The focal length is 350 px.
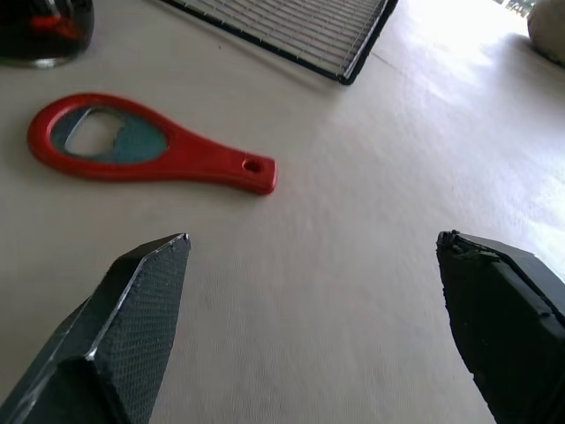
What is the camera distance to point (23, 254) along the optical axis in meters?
0.10

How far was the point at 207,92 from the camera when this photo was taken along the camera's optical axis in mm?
175

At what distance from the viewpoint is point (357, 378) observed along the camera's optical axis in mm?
109

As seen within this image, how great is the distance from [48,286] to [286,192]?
91mm

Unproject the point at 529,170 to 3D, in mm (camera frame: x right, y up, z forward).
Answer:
(159, 26, 224)

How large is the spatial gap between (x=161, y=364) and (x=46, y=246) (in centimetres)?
5.7

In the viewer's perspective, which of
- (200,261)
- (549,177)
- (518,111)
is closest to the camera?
(200,261)

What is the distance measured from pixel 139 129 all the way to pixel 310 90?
4.13 inches

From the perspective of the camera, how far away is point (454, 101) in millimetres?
255

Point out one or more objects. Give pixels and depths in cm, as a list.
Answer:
- opener (145, 150): 13.9 cm

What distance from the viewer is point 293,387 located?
103 mm

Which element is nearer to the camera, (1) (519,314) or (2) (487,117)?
(1) (519,314)

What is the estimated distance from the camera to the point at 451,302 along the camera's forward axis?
9.0 cm

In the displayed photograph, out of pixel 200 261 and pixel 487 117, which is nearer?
pixel 200 261

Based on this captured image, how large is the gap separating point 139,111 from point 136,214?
0.174 ft

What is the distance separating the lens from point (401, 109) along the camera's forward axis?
8.83 inches

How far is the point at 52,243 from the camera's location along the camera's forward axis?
10.5 cm

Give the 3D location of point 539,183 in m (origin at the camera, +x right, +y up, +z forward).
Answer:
(0.161, 0.017, 0.217)
